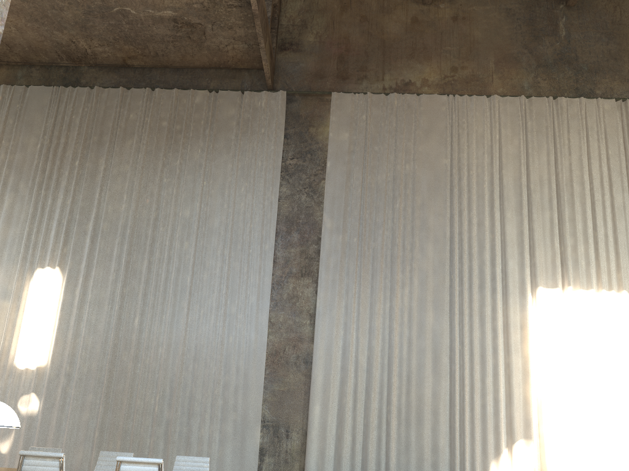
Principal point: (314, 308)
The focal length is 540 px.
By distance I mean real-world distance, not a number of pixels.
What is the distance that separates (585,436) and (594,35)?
28.8ft

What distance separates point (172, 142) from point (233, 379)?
17.4ft

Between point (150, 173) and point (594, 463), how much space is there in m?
10.2

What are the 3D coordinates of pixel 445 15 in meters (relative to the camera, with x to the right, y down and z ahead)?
(2.97, -6.64, 12.23)

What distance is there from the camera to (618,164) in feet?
35.8

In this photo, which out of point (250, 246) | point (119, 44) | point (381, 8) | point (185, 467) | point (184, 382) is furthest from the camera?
point (381, 8)

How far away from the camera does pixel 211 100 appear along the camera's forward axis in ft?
38.6

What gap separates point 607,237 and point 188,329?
834 cm

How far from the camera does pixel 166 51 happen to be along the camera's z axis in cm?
1170

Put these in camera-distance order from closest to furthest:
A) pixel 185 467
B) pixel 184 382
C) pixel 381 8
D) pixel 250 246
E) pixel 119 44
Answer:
1. pixel 185 467
2. pixel 184 382
3. pixel 250 246
4. pixel 119 44
5. pixel 381 8

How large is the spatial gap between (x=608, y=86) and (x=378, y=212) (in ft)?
19.1

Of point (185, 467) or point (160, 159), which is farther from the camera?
point (160, 159)

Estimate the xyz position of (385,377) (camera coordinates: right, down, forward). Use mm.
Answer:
(1315, 1283, 10005)

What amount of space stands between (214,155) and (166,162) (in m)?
1.03

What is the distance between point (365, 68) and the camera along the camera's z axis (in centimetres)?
1196

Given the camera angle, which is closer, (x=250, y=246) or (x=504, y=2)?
(x=250, y=246)

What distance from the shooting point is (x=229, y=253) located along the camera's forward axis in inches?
423

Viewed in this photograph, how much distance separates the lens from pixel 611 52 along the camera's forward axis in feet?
38.7

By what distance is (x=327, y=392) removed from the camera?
9931 mm

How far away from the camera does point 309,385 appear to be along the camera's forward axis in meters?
10.2

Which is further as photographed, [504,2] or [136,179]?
[504,2]

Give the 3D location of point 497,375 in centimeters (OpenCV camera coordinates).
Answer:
(335, 123, 987)

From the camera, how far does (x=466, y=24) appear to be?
1215 centimetres
